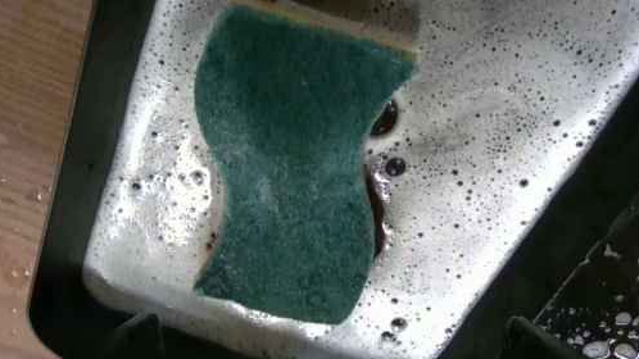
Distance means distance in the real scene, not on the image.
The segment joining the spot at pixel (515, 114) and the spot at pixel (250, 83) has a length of 10.6 cm.
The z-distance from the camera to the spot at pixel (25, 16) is 15.8 cm.
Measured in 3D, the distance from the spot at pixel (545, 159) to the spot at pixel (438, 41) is 7.0 cm.
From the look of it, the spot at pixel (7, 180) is 18.4 cm from the camera.
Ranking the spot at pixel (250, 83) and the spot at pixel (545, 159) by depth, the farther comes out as the spot at pixel (545, 159).
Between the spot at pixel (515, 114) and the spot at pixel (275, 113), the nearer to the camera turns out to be the spot at pixel (275, 113).
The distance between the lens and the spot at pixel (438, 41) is 15.6 cm.
